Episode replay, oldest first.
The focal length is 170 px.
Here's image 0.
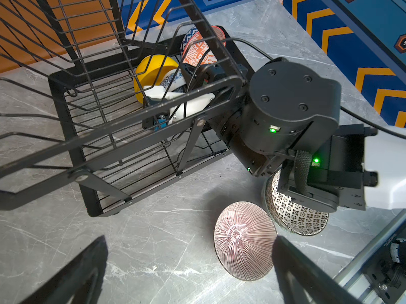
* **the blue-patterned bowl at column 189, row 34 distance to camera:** 38.6 cm.
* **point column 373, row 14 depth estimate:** 50.0 cm.
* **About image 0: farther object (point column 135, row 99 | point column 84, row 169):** Point column 135, row 99.
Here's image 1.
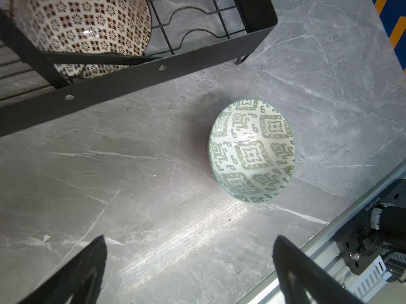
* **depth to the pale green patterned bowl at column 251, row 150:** 26.3 cm.
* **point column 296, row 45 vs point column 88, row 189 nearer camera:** Point column 88, row 189.
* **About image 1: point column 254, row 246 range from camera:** 26.3 cm.
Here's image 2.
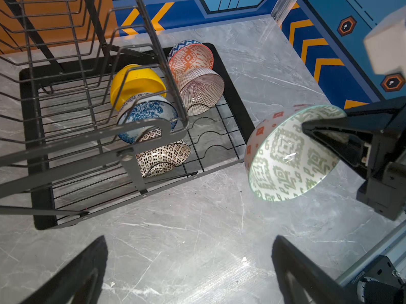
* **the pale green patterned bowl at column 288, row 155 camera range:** 24.4 cm.
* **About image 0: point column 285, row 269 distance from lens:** 9.0 cm.
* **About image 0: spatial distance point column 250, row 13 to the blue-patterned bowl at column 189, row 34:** 32.0 cm.
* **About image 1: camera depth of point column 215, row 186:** 25.2 cm.
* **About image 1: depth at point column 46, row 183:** 19.0 cm.
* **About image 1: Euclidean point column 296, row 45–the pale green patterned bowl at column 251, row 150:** 21.2 cm.
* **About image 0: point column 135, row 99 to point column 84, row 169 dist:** 30.0 cm.
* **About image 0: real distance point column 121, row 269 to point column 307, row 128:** 35.2 cm.
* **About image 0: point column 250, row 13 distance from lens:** 57.2 cm.
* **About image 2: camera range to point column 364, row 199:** 17.0 cm.
